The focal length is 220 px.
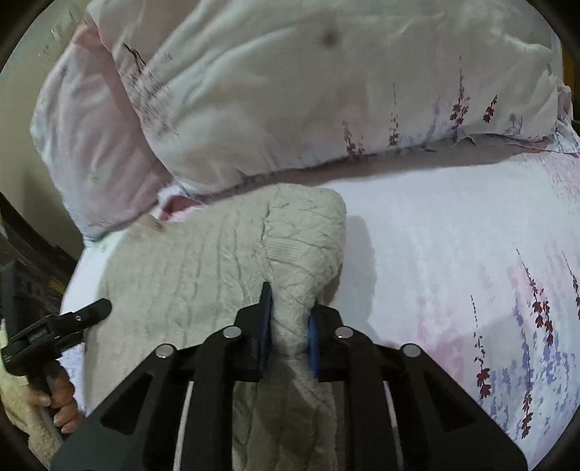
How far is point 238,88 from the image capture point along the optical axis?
0.423ft

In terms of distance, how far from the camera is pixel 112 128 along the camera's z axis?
0.692ft

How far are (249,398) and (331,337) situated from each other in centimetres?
4.6

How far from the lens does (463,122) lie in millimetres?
129

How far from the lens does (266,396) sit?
7.6 centimetres

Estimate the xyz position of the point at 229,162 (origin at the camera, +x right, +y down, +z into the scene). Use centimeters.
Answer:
(-5.4, -6.8, 19.0)

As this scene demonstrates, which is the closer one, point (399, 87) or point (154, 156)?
point (399, 87)

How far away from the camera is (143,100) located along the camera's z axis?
15.3 cm

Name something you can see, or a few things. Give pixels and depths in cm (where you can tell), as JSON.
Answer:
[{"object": "bed", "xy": [423, 241], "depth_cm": 13.3}, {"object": "sweater", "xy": [203, 261]}]

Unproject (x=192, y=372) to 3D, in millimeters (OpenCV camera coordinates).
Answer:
(-34, 48, 63)

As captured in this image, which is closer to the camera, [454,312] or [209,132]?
[454,312]

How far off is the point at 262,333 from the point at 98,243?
53.6cm

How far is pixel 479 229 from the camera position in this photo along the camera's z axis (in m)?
0.117

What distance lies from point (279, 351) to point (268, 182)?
16.7cm

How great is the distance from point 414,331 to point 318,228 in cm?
8.2

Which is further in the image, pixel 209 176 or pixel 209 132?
pixel 209 176

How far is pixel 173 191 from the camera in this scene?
0.261 metres

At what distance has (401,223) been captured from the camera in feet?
0.485
